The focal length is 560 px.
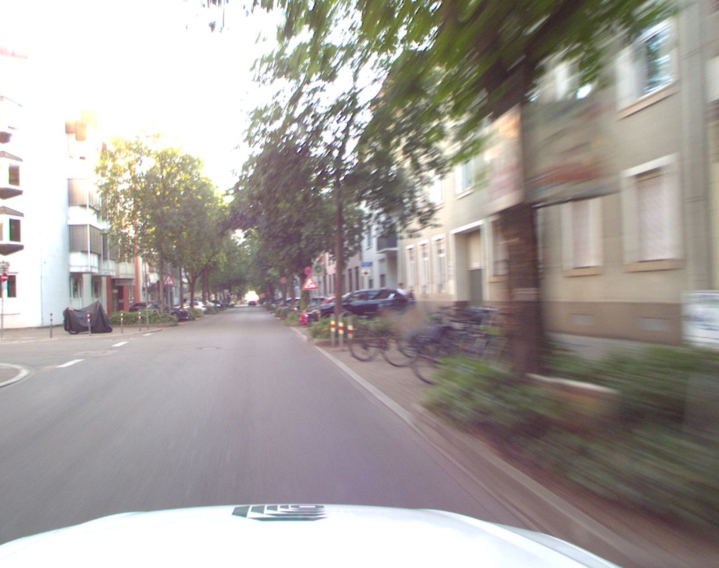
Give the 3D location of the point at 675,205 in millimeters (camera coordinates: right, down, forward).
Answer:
(6137, -1539, 12444)

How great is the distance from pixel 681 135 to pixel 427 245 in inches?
654

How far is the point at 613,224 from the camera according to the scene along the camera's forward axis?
46.9 ft

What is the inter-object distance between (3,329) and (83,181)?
10.7 m

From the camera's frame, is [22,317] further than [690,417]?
Yes

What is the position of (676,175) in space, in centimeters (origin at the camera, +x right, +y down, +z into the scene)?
(608, -210, 1232)

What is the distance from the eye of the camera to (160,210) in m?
32.7

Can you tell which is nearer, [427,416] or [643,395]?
[643,395]

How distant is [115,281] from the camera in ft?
146

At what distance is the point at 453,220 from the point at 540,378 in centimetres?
1979

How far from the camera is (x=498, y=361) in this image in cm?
568

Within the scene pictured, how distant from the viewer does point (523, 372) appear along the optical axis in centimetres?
532

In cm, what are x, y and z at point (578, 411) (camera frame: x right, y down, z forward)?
(162, 97, 463)

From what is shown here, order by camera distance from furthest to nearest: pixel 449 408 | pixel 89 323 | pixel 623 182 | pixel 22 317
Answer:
pixel 22 317 > pixel 89 323 > pixel 623 182 > pixel 449 408

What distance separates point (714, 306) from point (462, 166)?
20.8 ft

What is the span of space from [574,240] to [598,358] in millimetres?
9783

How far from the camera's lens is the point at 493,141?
5.77 metres

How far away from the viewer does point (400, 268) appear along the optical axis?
1309 inches

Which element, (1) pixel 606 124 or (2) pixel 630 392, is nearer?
(2) pixel 630 392

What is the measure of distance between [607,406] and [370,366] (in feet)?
23.1

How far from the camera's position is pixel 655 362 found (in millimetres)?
5601

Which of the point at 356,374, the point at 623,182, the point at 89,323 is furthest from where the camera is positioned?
the point at 89,323

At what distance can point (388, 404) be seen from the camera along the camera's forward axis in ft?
25.7
